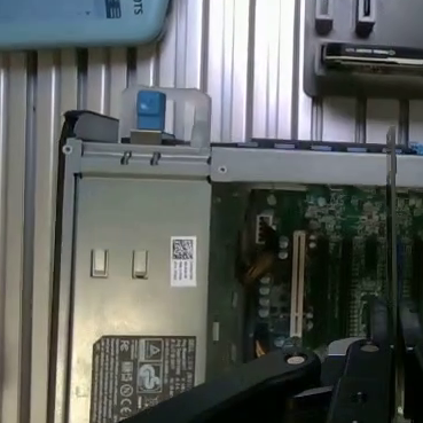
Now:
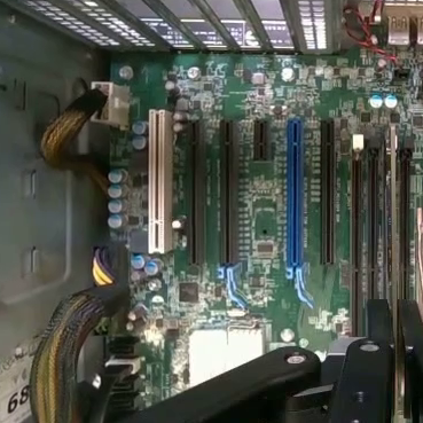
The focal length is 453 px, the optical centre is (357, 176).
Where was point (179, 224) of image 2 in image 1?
[311, 315]
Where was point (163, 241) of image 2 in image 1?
[300, 328]
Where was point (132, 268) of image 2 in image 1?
[274, 346]
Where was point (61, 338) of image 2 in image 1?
hidden
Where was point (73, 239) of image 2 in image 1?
[241, 328]
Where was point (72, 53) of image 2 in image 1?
[244, 194]
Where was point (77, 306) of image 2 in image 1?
hidden
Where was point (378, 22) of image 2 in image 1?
out of view
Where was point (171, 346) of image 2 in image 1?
hidden
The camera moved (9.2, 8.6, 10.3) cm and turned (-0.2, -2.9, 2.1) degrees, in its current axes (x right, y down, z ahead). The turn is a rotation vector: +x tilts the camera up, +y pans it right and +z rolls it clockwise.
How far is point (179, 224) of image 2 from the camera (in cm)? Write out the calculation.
Same point in image 1: (311, 315)
Lens distortion: small
With the camera's turn undone = (311, 315) rotated by (0.2, 2.9, -2.1) degrees = (339, 314)
Shift in x = 339 − 179 = 160 px
Pixels from centre = 339 − 357 = -18 px
Depth = (focal length × move right − pixels from centre × move ahead) ÷ shift = (453 × 9.2 − (-18) × 10.3) ÷ 160 = (4167.6 − (-185.4)) ÷ 160 = 4353 ÷ 160 = 27.2 cm
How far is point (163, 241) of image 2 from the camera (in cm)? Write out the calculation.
Same point in image 1: (300, 328)
Lens distortion: small
With the camera's turn undone = (300, 328) rotated by (0.2, 2.9, -2.1) degrees = (329, 327)
Shift in x = 329 − 163 = 166 px
Pixels from centre = 329 − 357 = -28 px
Depth = (focal length × move right − pixels from centre × move ahead) ÷ shift = (453 × 9.2 − (-28) × 10.3) ÷ 166 = (4167.6 − (-288.4)) ÷ 166 = 4456 ÷ 166 = 26.8 cm
